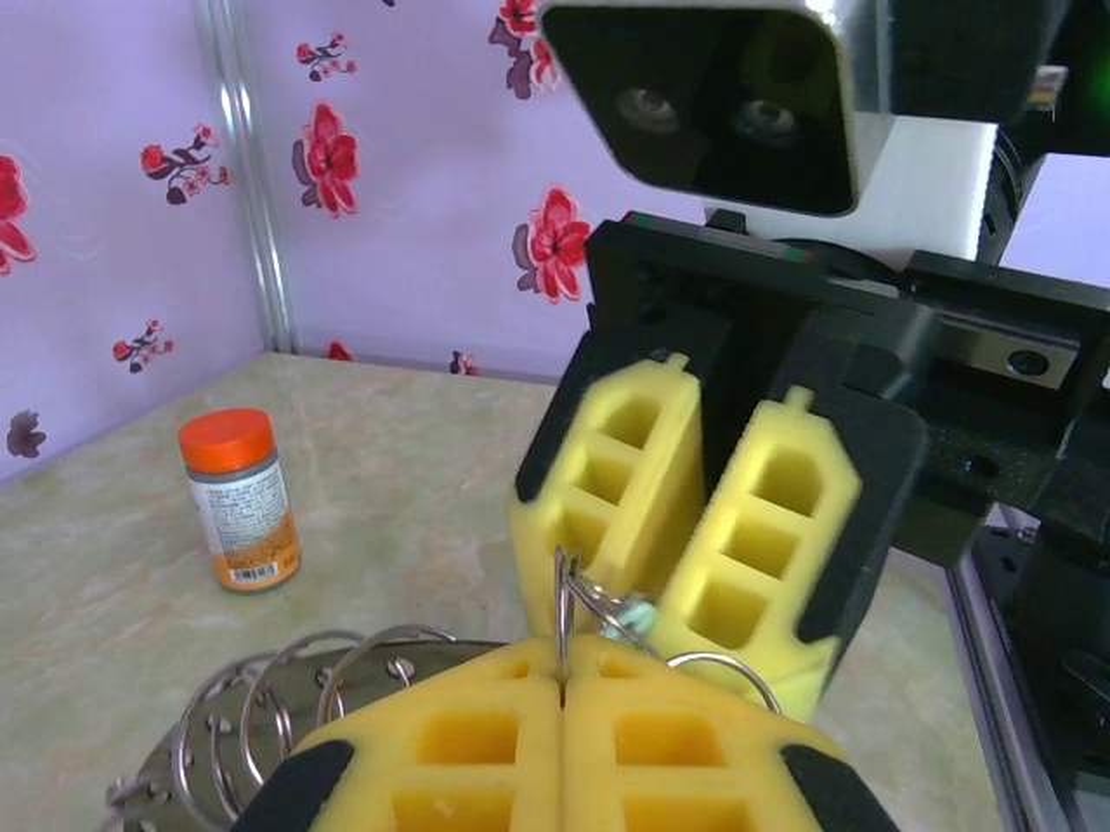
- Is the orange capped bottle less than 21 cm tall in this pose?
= yes
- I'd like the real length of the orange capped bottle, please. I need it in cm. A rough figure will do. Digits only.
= 12
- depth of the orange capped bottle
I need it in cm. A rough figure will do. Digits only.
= 39
